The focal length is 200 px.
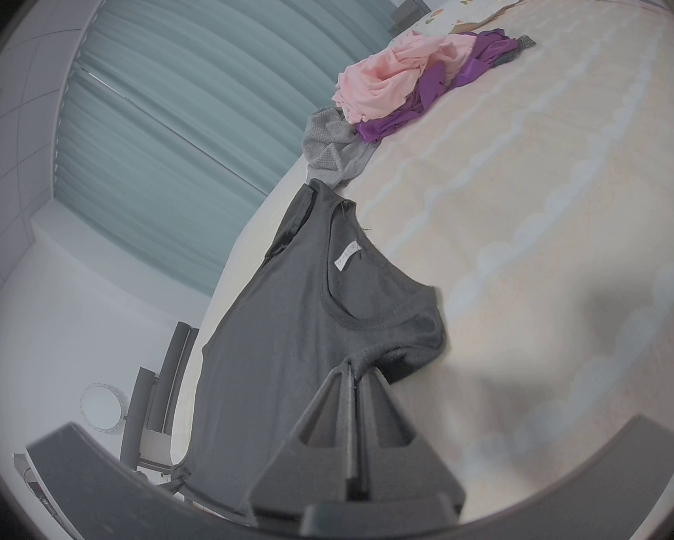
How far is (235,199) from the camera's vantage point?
1605 millimetres

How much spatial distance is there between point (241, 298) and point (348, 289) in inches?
14.58

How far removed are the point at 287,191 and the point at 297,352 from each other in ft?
2.173

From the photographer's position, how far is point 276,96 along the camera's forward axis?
110.0 cm

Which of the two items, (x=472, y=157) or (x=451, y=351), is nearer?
(x=451, y=351)

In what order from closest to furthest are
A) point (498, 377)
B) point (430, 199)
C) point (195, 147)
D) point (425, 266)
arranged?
point (498, 377), point (425, 266), point (430, 199), point (195, 147)

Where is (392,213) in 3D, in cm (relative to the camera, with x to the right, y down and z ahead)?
(5.4, -5.4, 19.0)

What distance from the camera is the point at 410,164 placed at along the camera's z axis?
0.669 feet

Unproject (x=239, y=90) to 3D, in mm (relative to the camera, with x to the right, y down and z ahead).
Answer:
(-692, -1208, 1039)

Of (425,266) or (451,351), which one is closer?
(451,351)

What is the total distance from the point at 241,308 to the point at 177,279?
253.0 centimetres

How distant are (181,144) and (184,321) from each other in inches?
73.12

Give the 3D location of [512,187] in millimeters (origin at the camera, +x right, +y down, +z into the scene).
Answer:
(116, -55, 102)

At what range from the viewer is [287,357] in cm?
19.8

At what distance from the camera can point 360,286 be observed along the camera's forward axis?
6.82 inches

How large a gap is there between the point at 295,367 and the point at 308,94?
158.8 cm

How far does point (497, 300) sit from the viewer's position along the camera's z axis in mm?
87

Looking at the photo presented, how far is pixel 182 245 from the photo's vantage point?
6.204ft

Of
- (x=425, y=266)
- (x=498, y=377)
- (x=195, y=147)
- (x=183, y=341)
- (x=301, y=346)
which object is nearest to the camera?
(x=498, y=377)

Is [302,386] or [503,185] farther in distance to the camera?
[302,386]

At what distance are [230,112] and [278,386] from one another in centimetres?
170.0

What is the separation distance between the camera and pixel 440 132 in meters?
0.190

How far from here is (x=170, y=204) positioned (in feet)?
5.124
